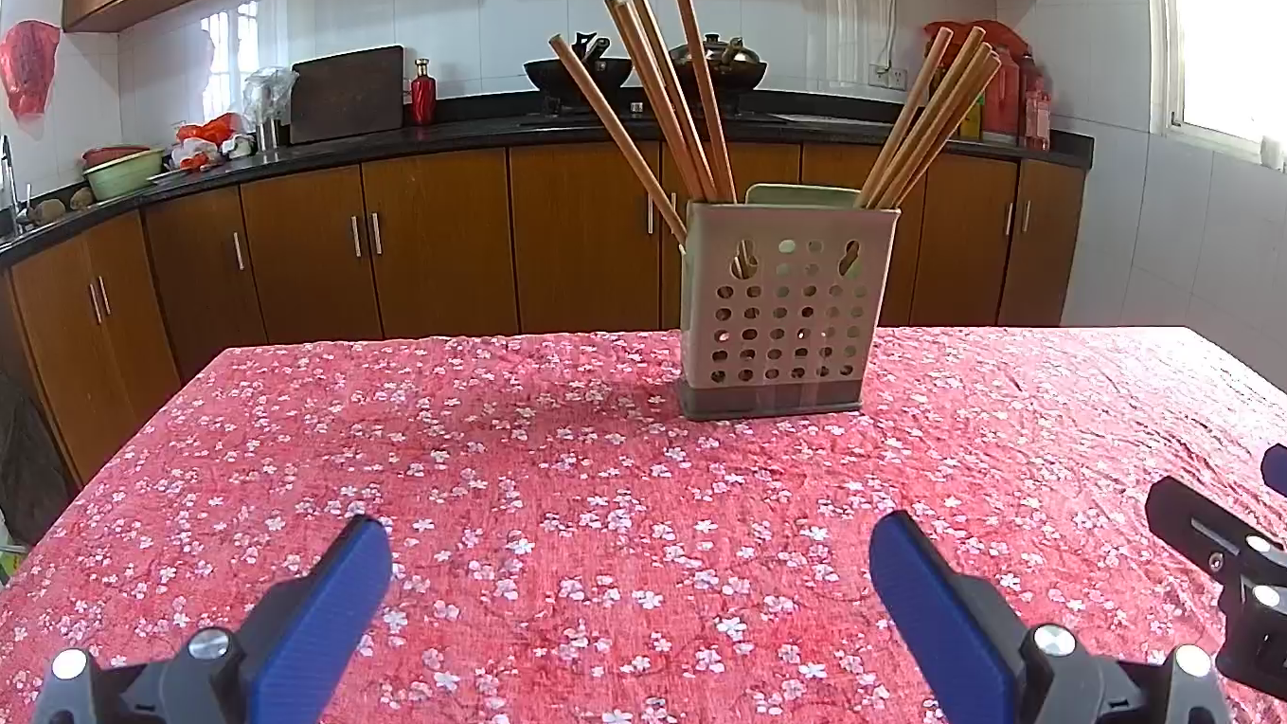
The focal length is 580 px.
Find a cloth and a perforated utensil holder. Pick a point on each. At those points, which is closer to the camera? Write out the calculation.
Cloth: pixel (632, 710), depth ≈ 18.7 cm
Perforated utensil holder: pixel (784, 273), depth ≈ 33.5 cm
Depths: 18.7 < 33.5
Answer: cloth
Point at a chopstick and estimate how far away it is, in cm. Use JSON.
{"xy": [868, 192], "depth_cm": 31.9}
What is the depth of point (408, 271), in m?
1.403
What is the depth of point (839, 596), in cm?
23.5
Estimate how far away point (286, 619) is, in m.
0.072
